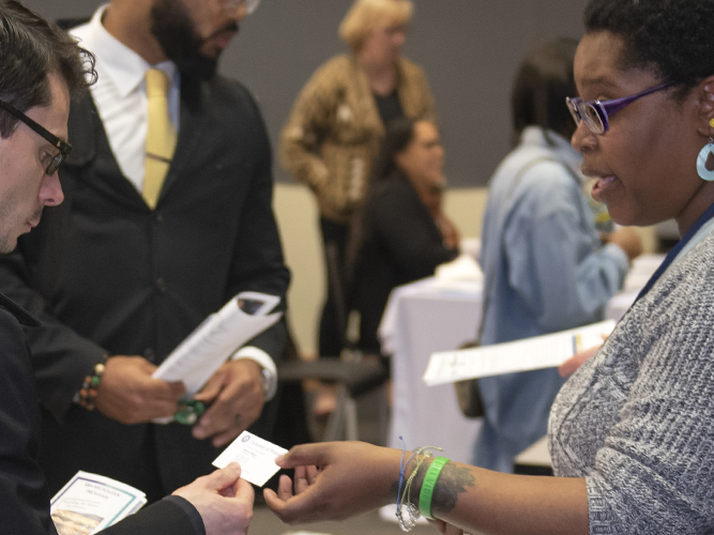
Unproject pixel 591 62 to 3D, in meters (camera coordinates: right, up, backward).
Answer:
(0.27, 0.23, -1.40)

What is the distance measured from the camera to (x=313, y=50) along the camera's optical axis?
7673mm

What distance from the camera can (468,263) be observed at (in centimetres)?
507

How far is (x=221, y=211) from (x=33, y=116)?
1.16 m

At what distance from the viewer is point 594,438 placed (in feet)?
4.40

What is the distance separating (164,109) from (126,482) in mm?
730

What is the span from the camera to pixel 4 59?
1.17 meters

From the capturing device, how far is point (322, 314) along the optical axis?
6.50 m

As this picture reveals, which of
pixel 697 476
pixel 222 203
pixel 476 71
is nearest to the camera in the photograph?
pixel 697 476

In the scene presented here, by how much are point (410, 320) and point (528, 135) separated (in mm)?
1245

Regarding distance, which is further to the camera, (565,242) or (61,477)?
(565,242)

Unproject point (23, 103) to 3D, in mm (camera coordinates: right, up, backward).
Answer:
(-339, 167, -1190)

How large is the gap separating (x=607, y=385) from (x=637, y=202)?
0.23 metres

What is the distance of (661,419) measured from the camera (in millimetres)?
1219

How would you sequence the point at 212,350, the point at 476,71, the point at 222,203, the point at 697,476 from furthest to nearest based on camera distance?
the point at 476,71 → the point at 222,203 → the point at 212,350 → the point at 697,476

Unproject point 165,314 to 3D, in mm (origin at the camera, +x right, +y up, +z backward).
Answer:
(-369, -90, -2274)

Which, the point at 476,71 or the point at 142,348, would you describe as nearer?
the point at 142,348

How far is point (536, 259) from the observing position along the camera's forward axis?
3.49 meters

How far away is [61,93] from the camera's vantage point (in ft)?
4.10

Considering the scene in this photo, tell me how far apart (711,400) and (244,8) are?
1.46 meters

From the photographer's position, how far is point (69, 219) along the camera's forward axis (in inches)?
85.6

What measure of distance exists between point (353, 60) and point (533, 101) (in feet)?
10.3

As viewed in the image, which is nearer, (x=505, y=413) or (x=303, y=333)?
(x=505, y=413)
